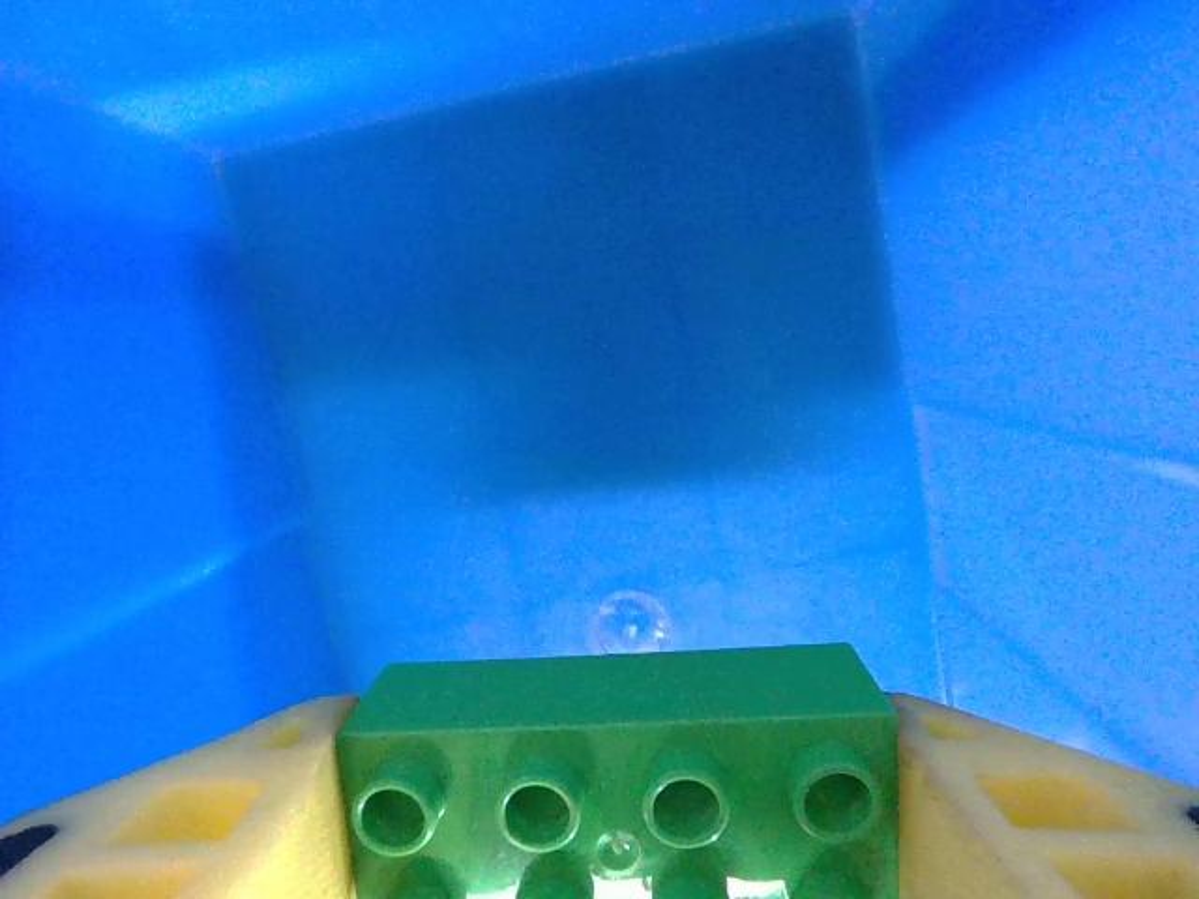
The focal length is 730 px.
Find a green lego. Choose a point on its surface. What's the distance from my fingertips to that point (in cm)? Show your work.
Where the fingertips would meet: at (618, 736), depth ≈ 9.3 cm
Green lego: at (731, 772), depth ≈ 7.7 cm
Forward = object depth - fingertip depth = 7.7 - 9.3 = -1.6 cm
Right of the fingertips ≈ 1.2 cm
Down from the fingertips ≈ -0.2 cm
Distance = √(forward² + right² + down²) = √((-1.6)² + 1.2² + (-0.2)²) = 2.0 cm
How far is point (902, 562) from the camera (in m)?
0.15
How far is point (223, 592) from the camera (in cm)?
12.5
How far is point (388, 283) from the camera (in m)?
0.15
